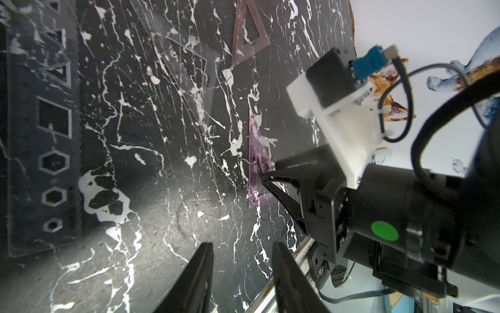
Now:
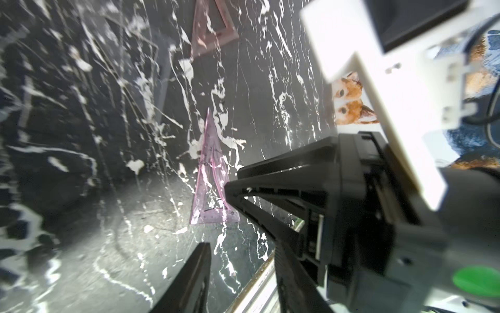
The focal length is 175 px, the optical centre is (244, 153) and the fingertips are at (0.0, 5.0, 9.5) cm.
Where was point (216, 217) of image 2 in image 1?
[251, 207]
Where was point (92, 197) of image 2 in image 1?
[161, 185]
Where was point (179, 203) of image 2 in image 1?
[223, 193]
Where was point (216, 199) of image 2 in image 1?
[252, 192]
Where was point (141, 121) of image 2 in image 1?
[194, 124]
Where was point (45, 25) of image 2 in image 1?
[130, 50]
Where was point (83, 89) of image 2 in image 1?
[155, 99]
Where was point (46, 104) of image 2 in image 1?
[132, 113]
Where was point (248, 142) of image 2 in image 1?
[279, 141]
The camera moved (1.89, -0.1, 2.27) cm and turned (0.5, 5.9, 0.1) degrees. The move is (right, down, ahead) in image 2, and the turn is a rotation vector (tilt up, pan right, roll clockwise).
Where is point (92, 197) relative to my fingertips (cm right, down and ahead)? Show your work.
Same point in image 1: (161, 185)
Lens distortion: small
Without the rotation = (161, 185) rotated by (-0.5, -5.9, -0.1) degrees = (138, 189)
Shift in x = 138 - 92 = 46 px
Pixels from centre = 138 - 244 = -106 px
Depth = (focal length × move right - pixels from centre × move ahead) / shift = (175 × 1.89 - (-106) × 2.27) / 46 = (330.75 - (-240.62)) / 46 = 571.37 / 46 = 12.4 cm
Right of the camera ≈ -10.8 cm
Down from the camera ≈ 2.9 cm
From the fingertips = (right, down, depth) - fingertips = (-10.8, 2.9, 12.4) - (0.0, 5.0, 9.5) = (-10.8, -2.1, 2.9) cm
Between the fingers? no
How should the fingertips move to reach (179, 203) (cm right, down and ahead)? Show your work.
Same point in image 1: (223, 193)
Lens distortion: small
Without the rotation = (223, 193) rotated by (-0.5, -5.9, -0.1) degrees = (204, 195)
Shift in x = 204 - 179 = 25 px
Pixels from centre = 204 - 244 = -40 px
Depth = (focal length × move right - pixels from centre × move ahead) / shift = (175 × 1.89 - (-40) × 2.27) / 25 = (330.75 - (-90.8)) / 25 = 421.55 / 25 = 16.9 cm
Right of the camera ≈ -6.2 cm
Down from the camera ≈ 4.5 cm
From the fingertips = (right, down, depth) - fingertips = (-6.2, 4.5, 16.9) - (0.0, 5.0, 9.5) = (-6.2, -0.5, 7.4) cm
Between the fingers? no
